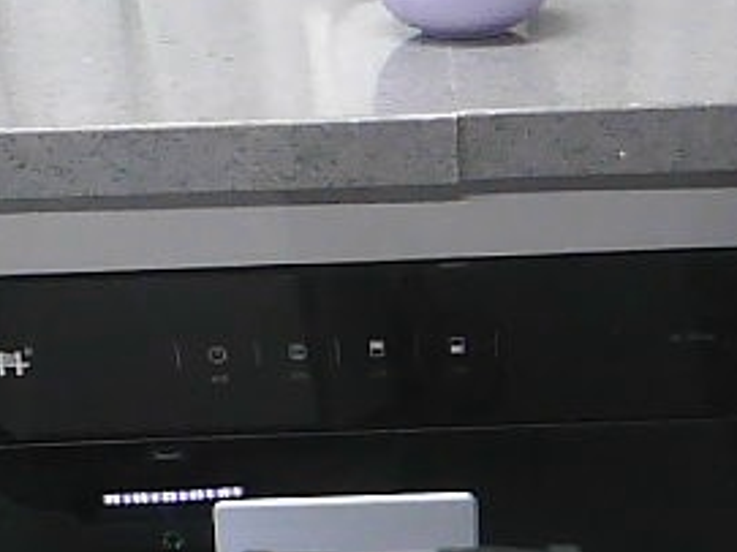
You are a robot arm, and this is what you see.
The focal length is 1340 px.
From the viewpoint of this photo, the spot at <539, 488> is 83cm away.
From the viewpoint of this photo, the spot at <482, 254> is 77cm away.
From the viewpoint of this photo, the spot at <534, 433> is 82cm away.
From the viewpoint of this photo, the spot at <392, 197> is 76cm away.
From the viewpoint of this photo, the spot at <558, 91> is 76cm away.
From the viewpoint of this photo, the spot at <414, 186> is 75cm away.
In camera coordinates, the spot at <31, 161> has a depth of 75cm.
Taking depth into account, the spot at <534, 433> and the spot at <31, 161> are 33cm apart.
